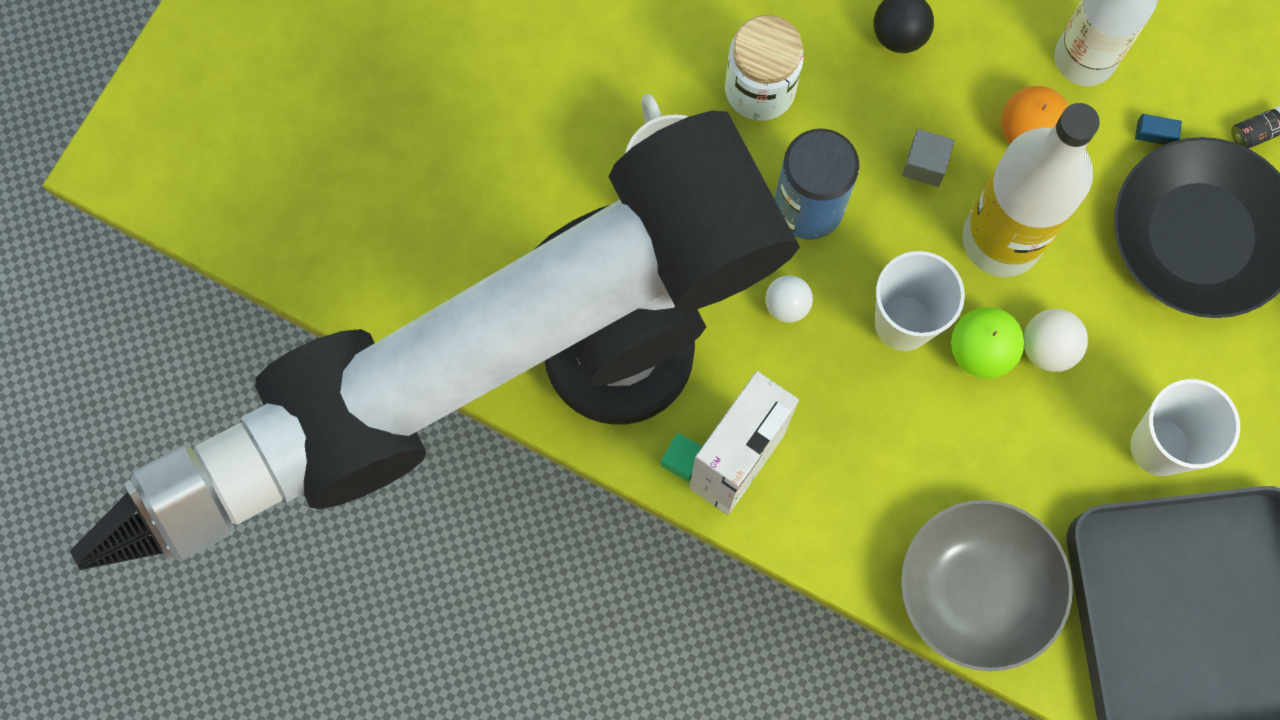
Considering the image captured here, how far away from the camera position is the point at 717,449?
4.919ft

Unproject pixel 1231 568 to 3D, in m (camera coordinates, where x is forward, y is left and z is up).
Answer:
(1.635, -0.526, -0.185)

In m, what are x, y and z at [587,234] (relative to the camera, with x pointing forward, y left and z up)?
(1.389, 0.040, 0.095)

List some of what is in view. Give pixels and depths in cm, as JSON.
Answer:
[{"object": "bowl", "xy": [987, 585], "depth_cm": 162.9}, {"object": "battery", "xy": [1257, 128], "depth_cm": 170.8}]

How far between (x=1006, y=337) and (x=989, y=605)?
237mm

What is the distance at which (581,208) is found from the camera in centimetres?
171.4

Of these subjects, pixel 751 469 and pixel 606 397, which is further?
pixel 606 397

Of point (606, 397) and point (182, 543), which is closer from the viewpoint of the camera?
point (182, 543)

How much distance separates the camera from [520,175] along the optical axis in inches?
67.76

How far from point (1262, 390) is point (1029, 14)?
0.417m

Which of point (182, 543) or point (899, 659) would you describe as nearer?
point (182, 543)

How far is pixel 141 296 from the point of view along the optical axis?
263.1 centimetres

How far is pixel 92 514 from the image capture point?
255.8 centimetres

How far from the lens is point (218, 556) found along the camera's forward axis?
254.5 centimetres

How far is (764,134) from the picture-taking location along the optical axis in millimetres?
1732

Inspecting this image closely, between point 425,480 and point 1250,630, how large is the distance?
4.160ft

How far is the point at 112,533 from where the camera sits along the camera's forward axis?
1.456 m

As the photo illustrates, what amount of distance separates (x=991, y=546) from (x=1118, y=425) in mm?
164
